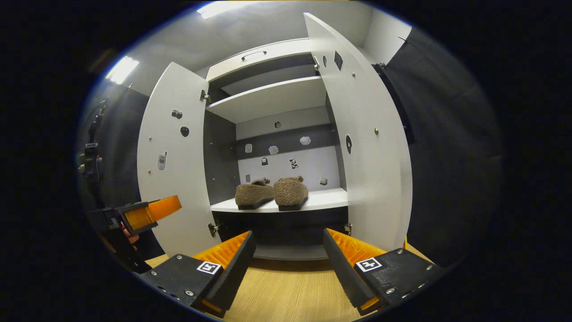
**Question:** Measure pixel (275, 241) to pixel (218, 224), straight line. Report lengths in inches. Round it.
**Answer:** 9 inches

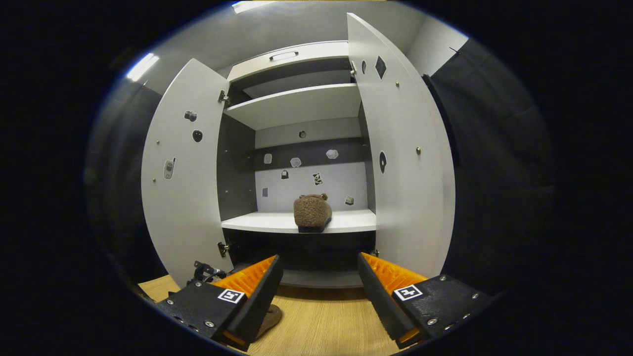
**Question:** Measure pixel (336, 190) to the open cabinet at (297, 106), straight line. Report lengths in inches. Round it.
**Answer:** 17 inches

